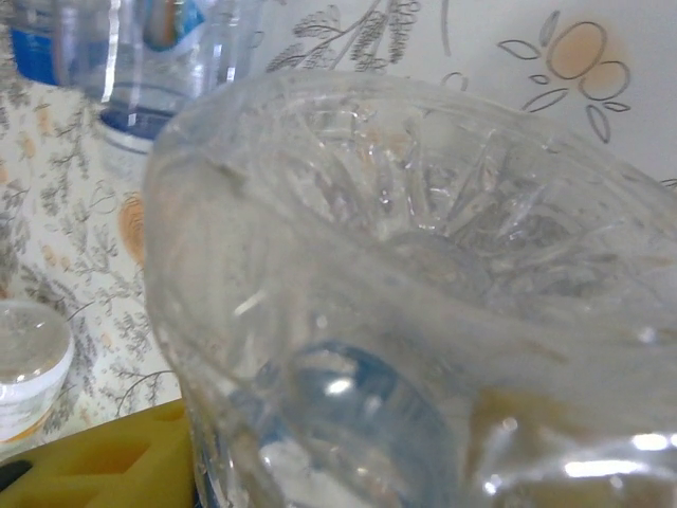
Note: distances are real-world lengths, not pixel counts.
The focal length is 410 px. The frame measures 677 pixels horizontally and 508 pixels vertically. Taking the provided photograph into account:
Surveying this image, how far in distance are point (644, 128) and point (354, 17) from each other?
0.084m

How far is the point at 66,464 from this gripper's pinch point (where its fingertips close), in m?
0.053

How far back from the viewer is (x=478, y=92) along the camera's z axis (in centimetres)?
11.3

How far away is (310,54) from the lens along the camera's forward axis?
13.4cm

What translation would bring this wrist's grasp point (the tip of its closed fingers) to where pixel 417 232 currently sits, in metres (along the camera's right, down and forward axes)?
(0.021, -0.042, 0.028)

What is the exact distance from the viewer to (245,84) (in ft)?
0.471

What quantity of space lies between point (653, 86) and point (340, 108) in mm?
80

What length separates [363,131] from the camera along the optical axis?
0.126m

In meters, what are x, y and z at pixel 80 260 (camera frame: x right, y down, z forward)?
(-0.157, 0.004, 0.246)

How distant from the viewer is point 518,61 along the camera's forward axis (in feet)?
0.348

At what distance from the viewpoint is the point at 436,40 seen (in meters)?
0.115

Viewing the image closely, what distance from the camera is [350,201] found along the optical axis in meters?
0.127

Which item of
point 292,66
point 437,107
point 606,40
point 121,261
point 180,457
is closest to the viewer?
point 180,457

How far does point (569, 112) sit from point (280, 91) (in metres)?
0.087

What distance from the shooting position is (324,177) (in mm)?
130

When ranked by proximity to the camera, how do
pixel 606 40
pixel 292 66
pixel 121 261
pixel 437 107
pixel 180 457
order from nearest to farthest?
pixel 180 457 → pixel 606 40 → pixel 437 107 → pixel 292 66 → pixel 121 261

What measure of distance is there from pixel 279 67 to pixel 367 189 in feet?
0.182

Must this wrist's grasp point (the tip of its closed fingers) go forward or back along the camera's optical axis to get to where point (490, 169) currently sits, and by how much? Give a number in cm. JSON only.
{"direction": "forward", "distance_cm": 1.9}

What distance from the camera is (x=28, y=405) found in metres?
0.249

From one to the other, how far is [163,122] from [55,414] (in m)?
0.327

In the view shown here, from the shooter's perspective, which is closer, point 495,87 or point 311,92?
point 495,87

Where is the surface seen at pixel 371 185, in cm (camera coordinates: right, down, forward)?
(0.9, -2.1, 12.5)

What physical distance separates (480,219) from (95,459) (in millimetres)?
101

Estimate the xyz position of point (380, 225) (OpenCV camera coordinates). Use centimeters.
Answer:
(1.2, -0.8, 12.4)

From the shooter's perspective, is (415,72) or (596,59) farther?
(415,72)

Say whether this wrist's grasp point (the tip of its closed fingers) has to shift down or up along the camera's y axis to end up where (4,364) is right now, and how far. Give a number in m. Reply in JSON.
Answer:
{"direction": "down", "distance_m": 0.028}
